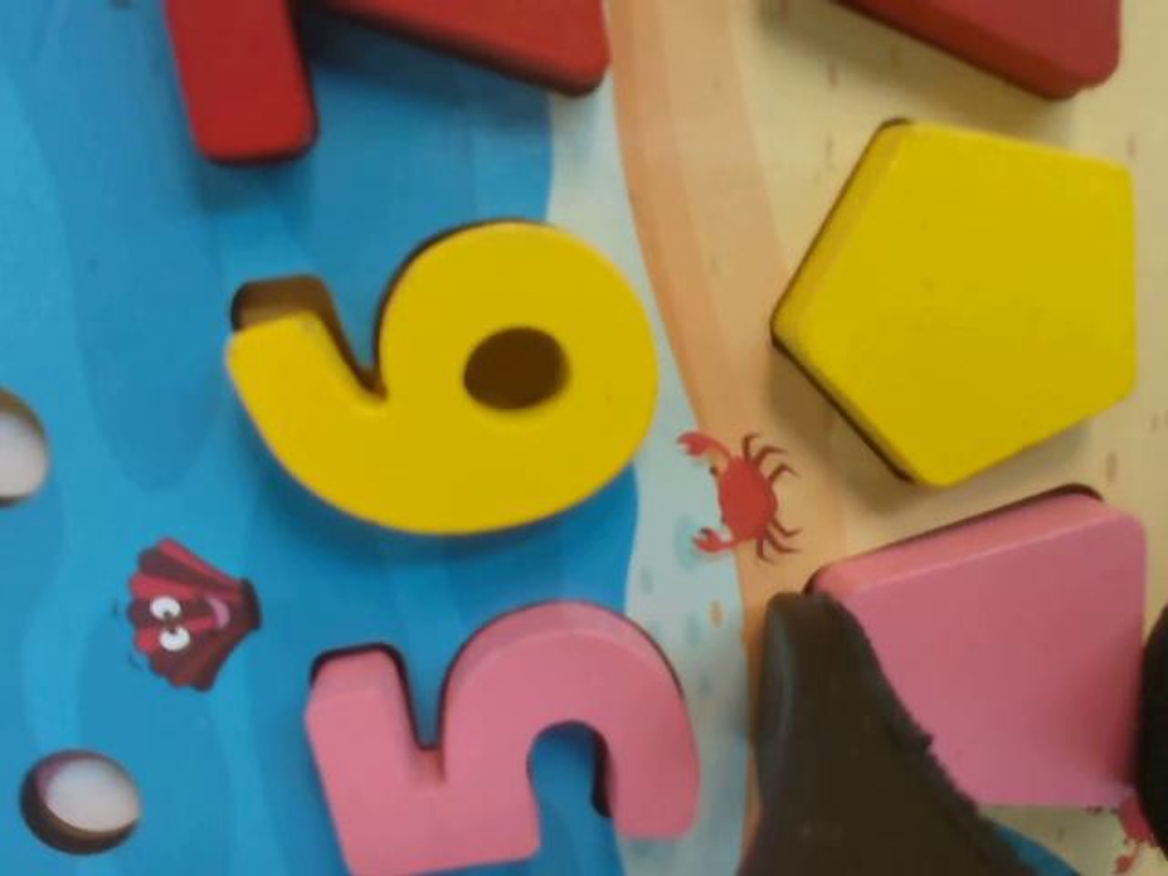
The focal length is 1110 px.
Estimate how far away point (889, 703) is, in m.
0.089
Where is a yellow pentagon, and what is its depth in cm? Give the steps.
Location: (959, 302)
Edge pixels: (926, 482), (998, 137)
Size in pixels = √((998 − 926)² + (482 − 137)²) = 352 px
Physical size ≈ 3.3 cm
Distance = focal length × physical size / size in pixels = 1110 × 3.3 / 352 = 10.4 cm
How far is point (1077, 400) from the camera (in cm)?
11.1
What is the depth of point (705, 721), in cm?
12.2
